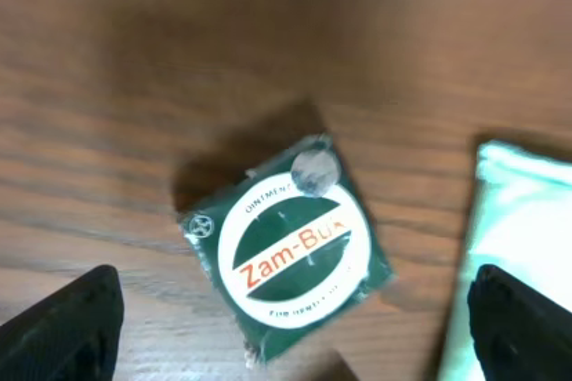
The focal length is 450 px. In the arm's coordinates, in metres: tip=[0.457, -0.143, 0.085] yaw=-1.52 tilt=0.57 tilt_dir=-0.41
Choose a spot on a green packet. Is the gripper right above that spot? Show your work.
Green packet: at (278, 233)
Spot straight below the gripper: (237, 238)
Error right in the picture ~ 0.014 m
Error up in the picture ~ 0.001 m
Picture right, in the arm's axes = (cos(yaw), sin(yaw)) = (cos(-1.52), sin(-1.52)) = (0.051, -0.999)
Picture up, in the arm's axes = (-sin(yaw), cos(yaw)) = (0.999, 0.051)
Move = error right * picture right + error up * picture up = 0.014 * (0.051, -0.999) + 0.001 * (0.999, 0.051) = (0.002, -0.014) m
Target = tip + move = (0.457, -0.143) + (0.002, -0.014) = (0.459, -0.157) m
Length of the move = sqrt(0.002**2 + (-0.014)**2) = 0.014 m
Lined up (within 0.02 m)? 0.014 < 0.02, so yes
